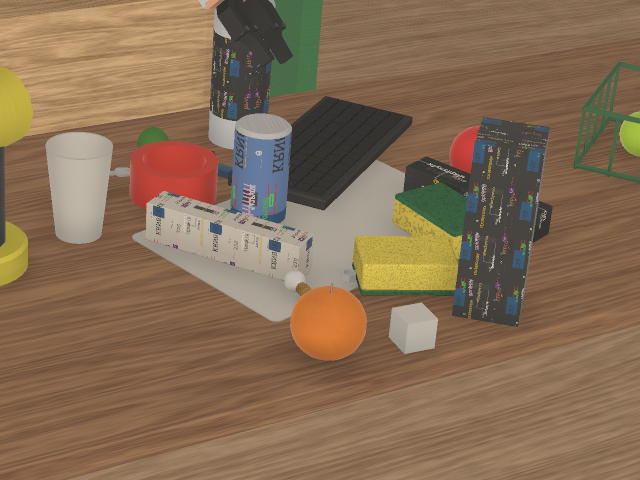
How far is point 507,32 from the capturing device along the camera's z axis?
198.41 inches

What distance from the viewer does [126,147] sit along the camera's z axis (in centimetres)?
211.0

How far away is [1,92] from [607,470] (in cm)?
167.5

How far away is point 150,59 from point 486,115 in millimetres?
1705

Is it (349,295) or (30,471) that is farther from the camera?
(349,295)

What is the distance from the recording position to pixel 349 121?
7.216ft

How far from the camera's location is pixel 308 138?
83.99 inches

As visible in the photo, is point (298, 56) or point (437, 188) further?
point (298, 56)

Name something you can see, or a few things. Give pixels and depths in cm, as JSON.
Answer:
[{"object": "cube", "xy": [413, 328], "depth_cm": 170.5}]

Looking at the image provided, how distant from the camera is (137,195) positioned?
6.429 ft

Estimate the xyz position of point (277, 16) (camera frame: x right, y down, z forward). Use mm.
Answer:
(-39, -208, 1533)

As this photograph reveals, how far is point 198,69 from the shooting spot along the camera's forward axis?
12.926ft

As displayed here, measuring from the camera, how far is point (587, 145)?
7.245 ft

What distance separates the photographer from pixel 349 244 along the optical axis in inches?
75.55

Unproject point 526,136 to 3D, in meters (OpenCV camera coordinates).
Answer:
(0.215, -0.108, 1.721)

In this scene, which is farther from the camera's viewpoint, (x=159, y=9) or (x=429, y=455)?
(x=159, y=9)

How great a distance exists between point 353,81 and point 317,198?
264.0 cm

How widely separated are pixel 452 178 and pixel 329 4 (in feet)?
10.51
